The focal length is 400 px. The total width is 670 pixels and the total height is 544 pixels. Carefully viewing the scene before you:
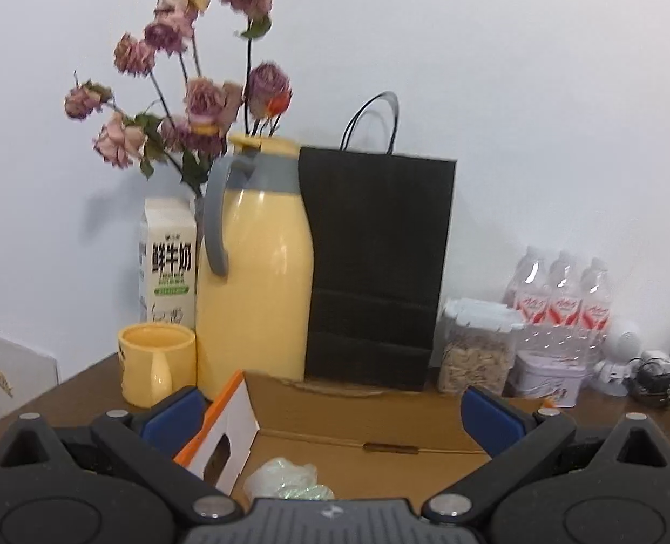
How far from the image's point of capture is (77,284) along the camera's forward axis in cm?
75.1

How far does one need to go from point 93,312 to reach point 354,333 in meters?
0.579

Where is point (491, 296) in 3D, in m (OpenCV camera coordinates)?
(0.262, 0.039, 0.640)

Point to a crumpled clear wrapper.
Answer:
(290, 476)

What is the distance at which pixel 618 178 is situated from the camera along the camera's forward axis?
577mm

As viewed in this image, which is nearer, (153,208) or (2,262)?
(153,208)

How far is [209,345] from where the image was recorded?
1.450 ft

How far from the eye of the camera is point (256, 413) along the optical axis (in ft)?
1.288

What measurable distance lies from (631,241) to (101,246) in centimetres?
102.6

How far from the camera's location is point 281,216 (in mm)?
439

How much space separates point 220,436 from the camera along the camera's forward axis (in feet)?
0.981

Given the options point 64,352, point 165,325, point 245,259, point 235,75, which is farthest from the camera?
point 64,352

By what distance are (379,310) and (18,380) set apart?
0.984 meters

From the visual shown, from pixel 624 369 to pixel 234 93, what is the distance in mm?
769

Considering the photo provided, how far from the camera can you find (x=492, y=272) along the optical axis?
0.635 m

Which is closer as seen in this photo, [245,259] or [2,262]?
[245,259]

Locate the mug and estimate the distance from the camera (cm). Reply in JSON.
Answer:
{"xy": [155, 363], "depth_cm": 38.1}

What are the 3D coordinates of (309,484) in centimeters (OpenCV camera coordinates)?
(-1.9, 15.3, 26.2)

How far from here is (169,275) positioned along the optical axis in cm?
52.6
